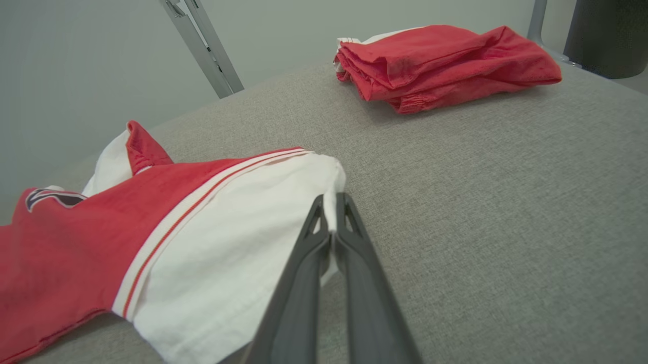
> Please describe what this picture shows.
A dark two-fingered gripper is at the edge of a red and white garment spread on a grey surface, with a folded red fabric item lying farther back.
> how far is the spot at 246,77 from the garment at 76,228 in real life
Reply in plain English.
Approximately 614 mm.
> Who's closer to the camera, the spot at 224,188 or the spot at 359,263? Reply in plain English.
The spot at 359,263, I think.
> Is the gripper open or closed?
Closed or nearly closed.
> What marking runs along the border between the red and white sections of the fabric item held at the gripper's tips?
A white band with a thin red stripe runs along the border.
> Please tell me whether the spot at 118,225 or the spot at 246,77 is farther from the camera. Reply in plain English.
Probably the spot at 246,77.
